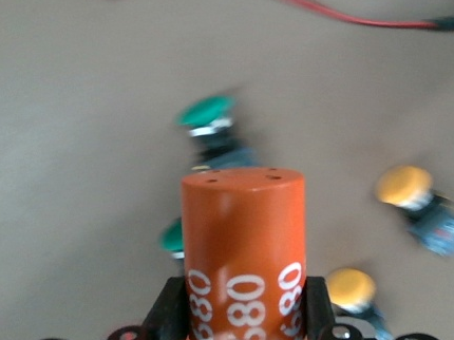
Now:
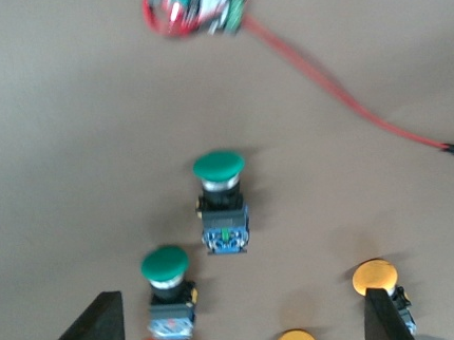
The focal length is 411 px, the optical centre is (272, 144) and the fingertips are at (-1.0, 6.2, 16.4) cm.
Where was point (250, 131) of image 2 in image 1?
[229, 67]
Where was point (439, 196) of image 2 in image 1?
[441, 80]
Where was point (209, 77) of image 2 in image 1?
[169, 24]
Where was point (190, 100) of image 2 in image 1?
[158, 54]
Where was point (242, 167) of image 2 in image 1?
[230, 105]
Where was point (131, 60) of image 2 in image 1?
[84, 30]
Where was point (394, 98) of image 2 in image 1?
out of view
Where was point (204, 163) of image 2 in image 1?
[189, 112]
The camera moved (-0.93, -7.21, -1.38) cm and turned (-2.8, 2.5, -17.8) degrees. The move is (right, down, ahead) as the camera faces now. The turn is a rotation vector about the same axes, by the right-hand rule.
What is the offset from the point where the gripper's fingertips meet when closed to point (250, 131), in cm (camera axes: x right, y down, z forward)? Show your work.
In image 1: (229, 67)
Lens distortion: small
Without the rotation = (229, 67) rotated by (2.8, -2.5, 17.8) degrees = (240, 34)
Parallax in y = 34 - 131 = -97 px
Pixels from centre = 34 - 144 = -110 px
Depth = (focal length × move down - pixels from centre × move ahead) / parallax = (411 × (-7.21) - (-110) × (-1.38)) / (-97) = (-2963.31 - 151.8) / (-97) = -3115.11 / (-97) = 32.1 cm
Right of the camera = (x - centre x) × depth / focal length = (250 - 272) × 32.1 / 411 = -1.7 cm
Down from the camera = (y - centre y) × depth / focal length = (131 - 144) × 32.1 / 411 = -1.0 cm
Offset = (right, down, depth) - fingertips = (-1.7, -1.0, 32.1) - (-1.0, 6.2, 16.4) = (-0.7, -7.2, 15.7) cm
Would the fingertips close on that exact spot? no
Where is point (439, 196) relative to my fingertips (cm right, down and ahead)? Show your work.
In image 1: (441, 80)
Lens distortion: small
Without the rotation = (441, 80) rotated by (2.8, -2.5, 17.8) degrees = (436, 112)
Parallax in y = 112 - 196 = -84 px
Pixels from centre = 112 - 144 = -32 px
Depth = (focal length × move down - pixels from centre × move ahead) / parallax = (411 × (-7.21) - (-32) × (-1.38)) / (-84) = (-2963.31 - 44.16) / (-84) = -3007.47 / (-84) = 35.8 cm
Right of the camera = (x - centre x) × depth / focal length = (439 - 272) × 35.8 / 411 = 14.5 cm
Down from the camera = (y - centre y) × depth / focal length = (196 - 144) × 35.8 / 411 = 4.5 cm
Offset = (right, down, depth) - fingertips = (14.5, 4.5, 35.8) - (-1.0, 6.2, 16.4) = (15.5, -1.7, 19.4) cm
Would the fingertips close on that exact spot? no
